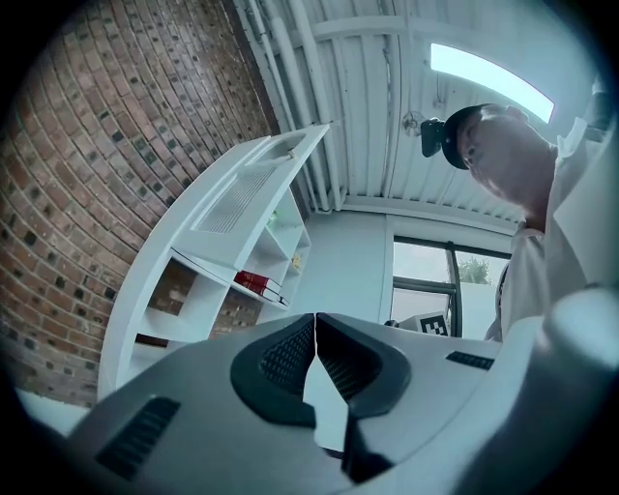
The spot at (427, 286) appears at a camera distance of 146.2 cm.
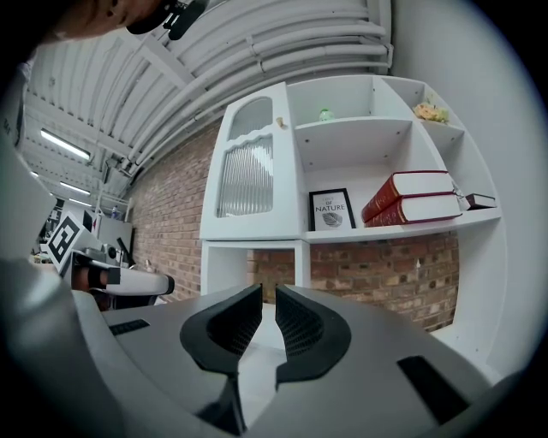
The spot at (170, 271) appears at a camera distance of 86.2 cm.
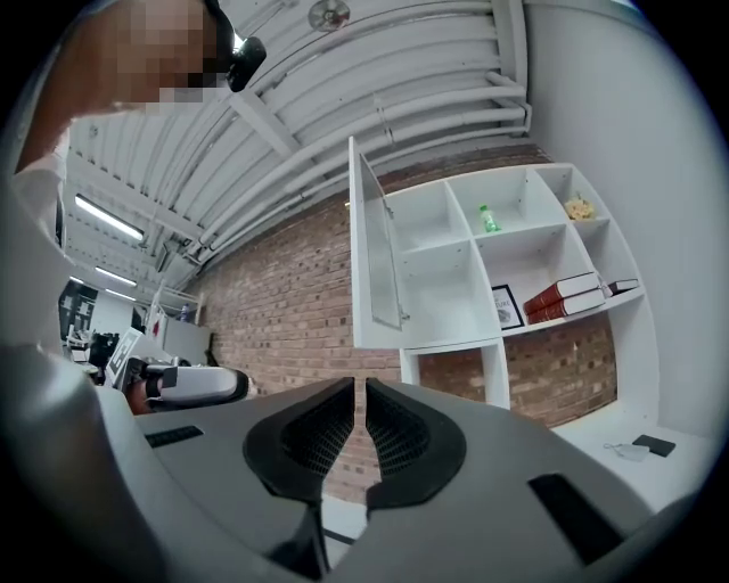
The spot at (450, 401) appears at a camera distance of 7.2 cm.
